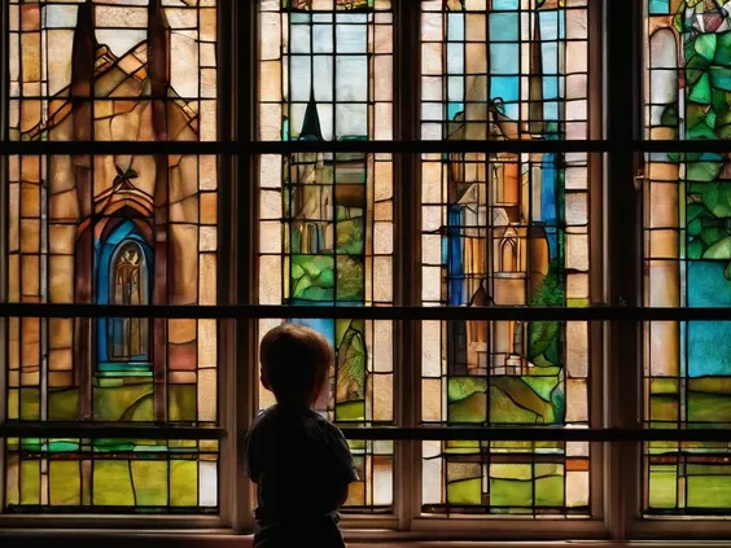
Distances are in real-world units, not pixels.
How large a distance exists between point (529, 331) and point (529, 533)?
60 cm

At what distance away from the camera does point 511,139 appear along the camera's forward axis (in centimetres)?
268

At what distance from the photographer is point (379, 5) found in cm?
273

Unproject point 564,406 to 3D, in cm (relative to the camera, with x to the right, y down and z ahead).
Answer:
(60, 40, 267)

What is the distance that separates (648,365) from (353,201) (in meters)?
1.01

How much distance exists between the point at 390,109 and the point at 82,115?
37.1 inches

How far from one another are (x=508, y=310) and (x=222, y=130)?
3.32 ft

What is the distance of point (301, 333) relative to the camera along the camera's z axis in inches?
87.6

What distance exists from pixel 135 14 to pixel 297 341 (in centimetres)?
125

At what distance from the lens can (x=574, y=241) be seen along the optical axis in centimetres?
267

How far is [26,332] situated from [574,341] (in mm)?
1660

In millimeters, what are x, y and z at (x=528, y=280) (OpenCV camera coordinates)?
(487, 19, 2664)

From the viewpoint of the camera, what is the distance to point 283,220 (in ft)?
8.93

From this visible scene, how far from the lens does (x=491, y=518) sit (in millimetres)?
2665

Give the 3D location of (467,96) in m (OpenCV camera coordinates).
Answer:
(0.31, -0.54, 2.70)

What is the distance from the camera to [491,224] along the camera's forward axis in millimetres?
2676

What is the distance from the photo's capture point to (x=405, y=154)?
2676 mm

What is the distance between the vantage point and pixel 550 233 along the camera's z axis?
267 cm
